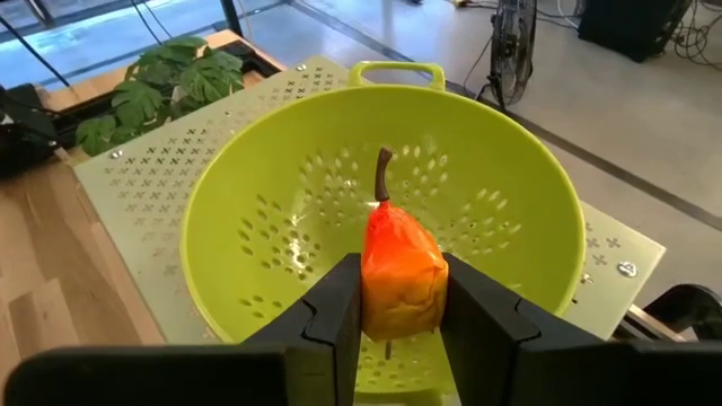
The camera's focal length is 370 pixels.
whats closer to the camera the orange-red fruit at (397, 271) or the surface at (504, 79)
The orange-red fruit at (397, 271).

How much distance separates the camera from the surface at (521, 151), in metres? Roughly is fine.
0.16 metres.

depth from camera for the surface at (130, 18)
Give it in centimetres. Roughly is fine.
284 centimetres.

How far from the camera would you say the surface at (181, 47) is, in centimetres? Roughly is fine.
43 centimetres.

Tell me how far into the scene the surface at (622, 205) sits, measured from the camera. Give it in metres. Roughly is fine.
1.43 metres.

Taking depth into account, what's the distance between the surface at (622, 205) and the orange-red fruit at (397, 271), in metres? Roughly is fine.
1.67 metres.

